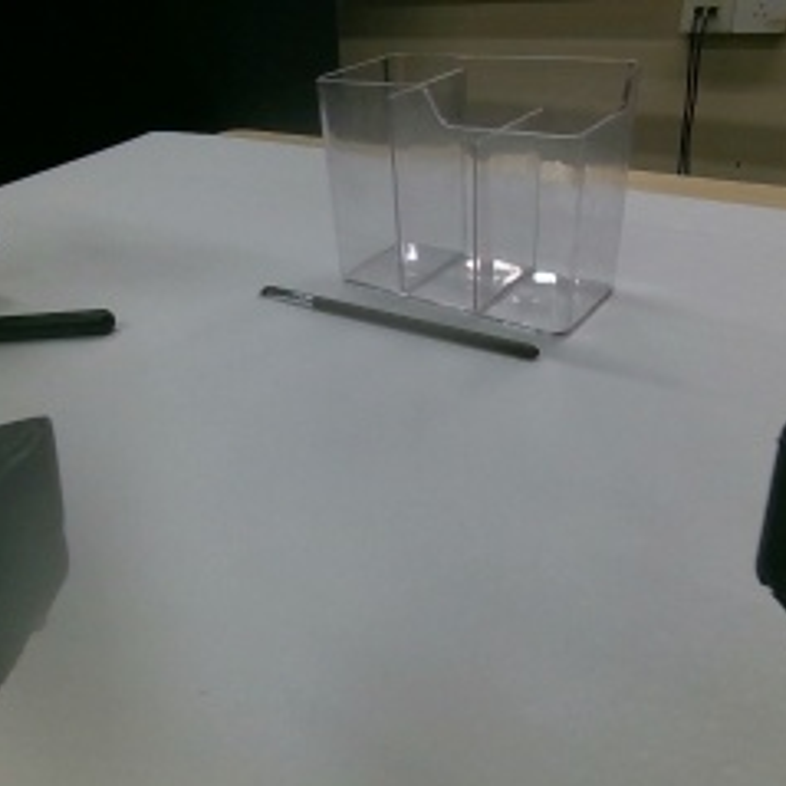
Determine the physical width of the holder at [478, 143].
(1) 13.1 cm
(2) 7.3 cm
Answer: (1)
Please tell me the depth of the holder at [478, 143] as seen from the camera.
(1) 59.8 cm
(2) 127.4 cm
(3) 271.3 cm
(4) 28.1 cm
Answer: (4)
